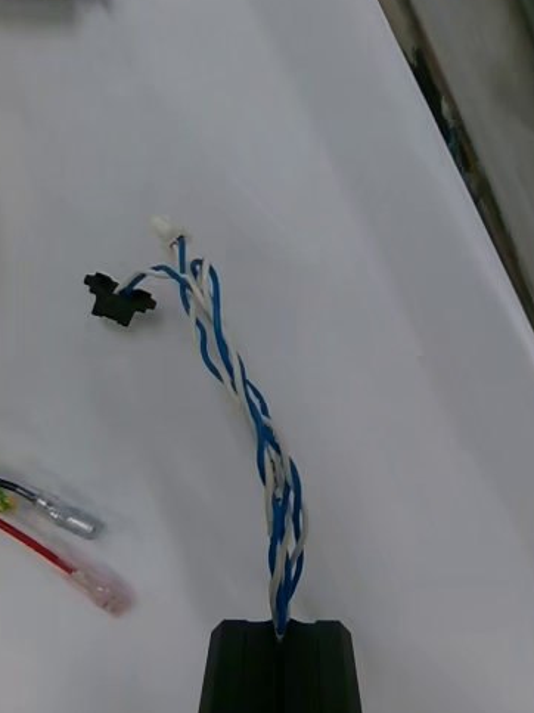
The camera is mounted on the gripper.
* **the metal tray located at [385, 177] depth (from camera):** 13.1 cm
* **depth at the surface at [182, 464]:** 14.4 cm
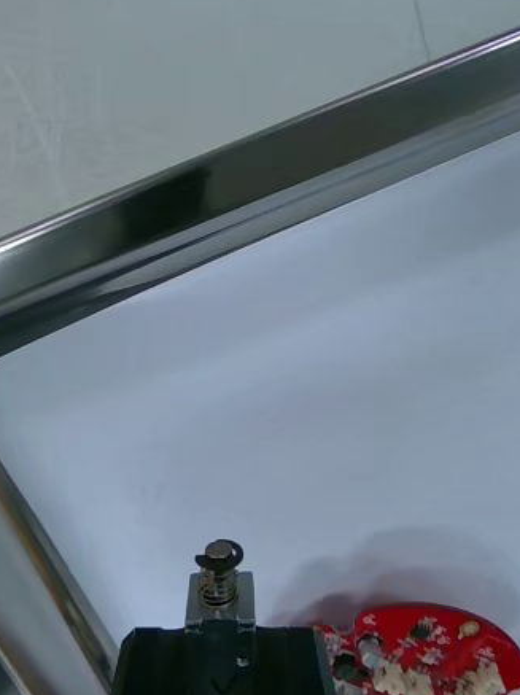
* **the round red circuit board located at [422, 673] depth (from camera):** 18.9 cm
* **depth at the surface at [455, 112]:** 12.6 cm
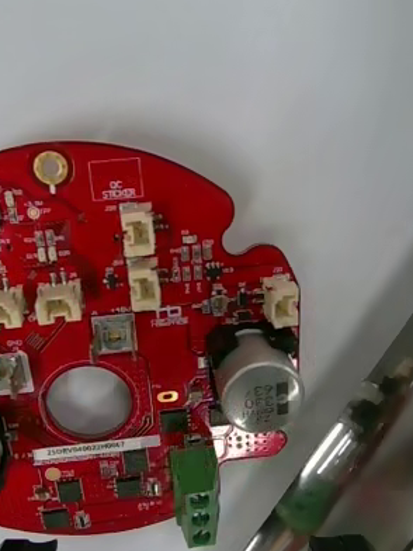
* **the circuit board located at [77, 339] depth (from camera):** 11.0 cm
* **depth at the surface at [89, 13]:** 10.8 cm
